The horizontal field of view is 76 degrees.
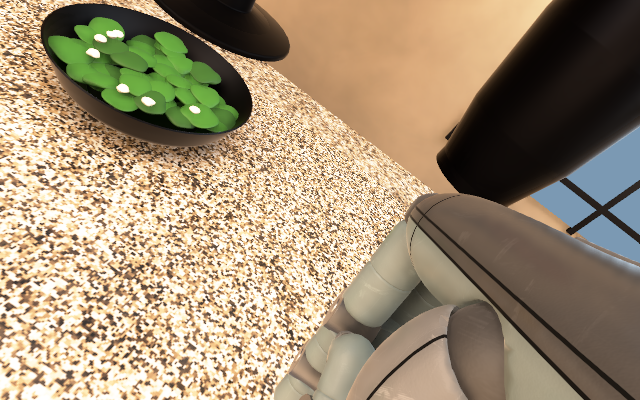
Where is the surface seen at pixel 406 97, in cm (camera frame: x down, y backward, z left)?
(-48.5, -192.5, -40.9)

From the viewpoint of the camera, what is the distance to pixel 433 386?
0.08 meters

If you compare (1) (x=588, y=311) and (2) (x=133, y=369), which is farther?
(2) (x=133, y=369)

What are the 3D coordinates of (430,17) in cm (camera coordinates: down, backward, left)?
(-77.8, -173.5, -47.1)

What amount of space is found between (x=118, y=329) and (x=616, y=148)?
2.00m

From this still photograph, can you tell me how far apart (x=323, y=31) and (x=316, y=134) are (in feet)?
3.60

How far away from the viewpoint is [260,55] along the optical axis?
1.10 m

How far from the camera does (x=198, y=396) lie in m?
0.45

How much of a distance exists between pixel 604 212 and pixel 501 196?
103.3cm

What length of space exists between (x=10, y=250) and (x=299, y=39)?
5.695 ft

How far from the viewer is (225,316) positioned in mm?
531

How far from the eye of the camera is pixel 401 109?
77.13 inches

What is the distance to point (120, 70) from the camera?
64.9 centimetres

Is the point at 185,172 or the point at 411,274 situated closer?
the point at 411,274

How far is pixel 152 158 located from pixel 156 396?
366mm

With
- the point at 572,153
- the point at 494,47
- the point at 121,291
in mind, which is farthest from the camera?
the point at 494,47

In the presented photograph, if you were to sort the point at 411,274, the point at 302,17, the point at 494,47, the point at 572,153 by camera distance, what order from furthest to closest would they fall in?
the point at 302,17 > the point at 494,47 > the point at 572,153 > the point at 411,274

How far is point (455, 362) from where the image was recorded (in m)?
0.08

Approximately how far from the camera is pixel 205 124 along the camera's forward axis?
2.207ft

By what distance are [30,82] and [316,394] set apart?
697 millimetres

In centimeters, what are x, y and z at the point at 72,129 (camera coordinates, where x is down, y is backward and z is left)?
(-10.5, -60.3, 36.7)

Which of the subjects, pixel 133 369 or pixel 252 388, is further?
pixel 252 388

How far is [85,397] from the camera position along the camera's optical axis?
392 mm
